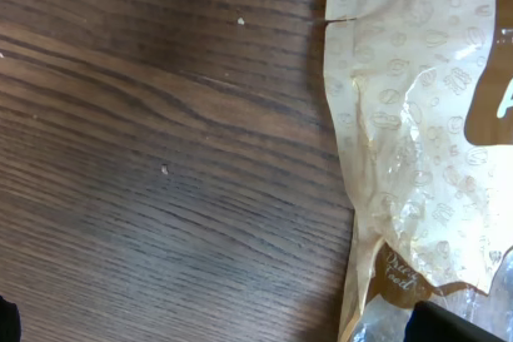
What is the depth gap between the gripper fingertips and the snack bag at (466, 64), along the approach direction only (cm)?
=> 4.3 centimetres.
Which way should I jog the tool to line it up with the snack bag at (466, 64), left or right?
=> Right.
